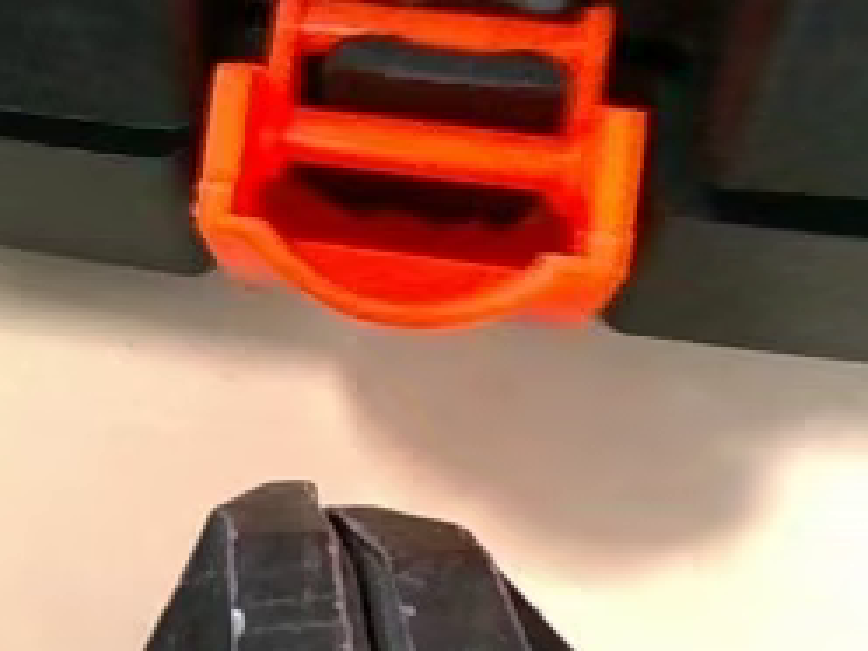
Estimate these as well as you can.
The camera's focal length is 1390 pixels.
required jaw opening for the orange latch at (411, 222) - 2.7 cm
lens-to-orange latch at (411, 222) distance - 9.3 cm
